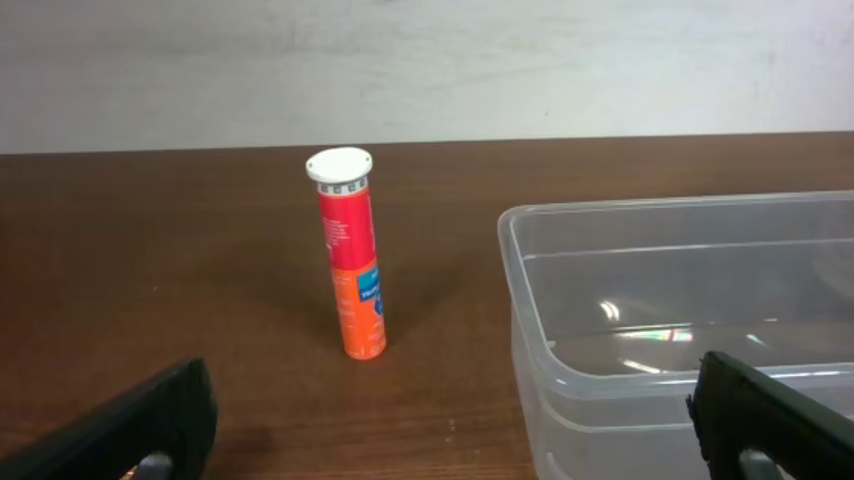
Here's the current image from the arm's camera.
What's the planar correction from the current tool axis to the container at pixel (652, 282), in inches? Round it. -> 5 inches to the right; 5 inches down
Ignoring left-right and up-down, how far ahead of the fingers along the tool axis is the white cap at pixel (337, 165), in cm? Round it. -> Approximately 17 centimetres
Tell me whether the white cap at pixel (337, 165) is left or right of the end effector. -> Left
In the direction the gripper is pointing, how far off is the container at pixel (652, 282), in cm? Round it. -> Approximately 20 centimetres
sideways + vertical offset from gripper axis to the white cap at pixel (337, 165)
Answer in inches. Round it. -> 3 inches to the left; 1 inch down
